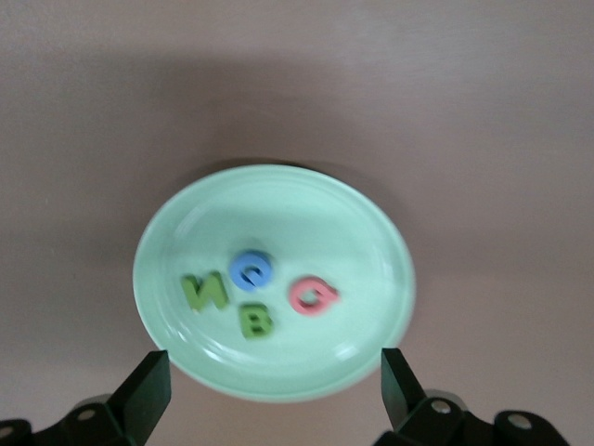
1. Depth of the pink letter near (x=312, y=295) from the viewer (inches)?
11.1 in
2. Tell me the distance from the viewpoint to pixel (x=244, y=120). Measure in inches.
9.2 in
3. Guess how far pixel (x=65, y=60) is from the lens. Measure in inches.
8.7 in
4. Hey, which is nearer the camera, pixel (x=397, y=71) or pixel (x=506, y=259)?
Pixel (x=397, y=71)
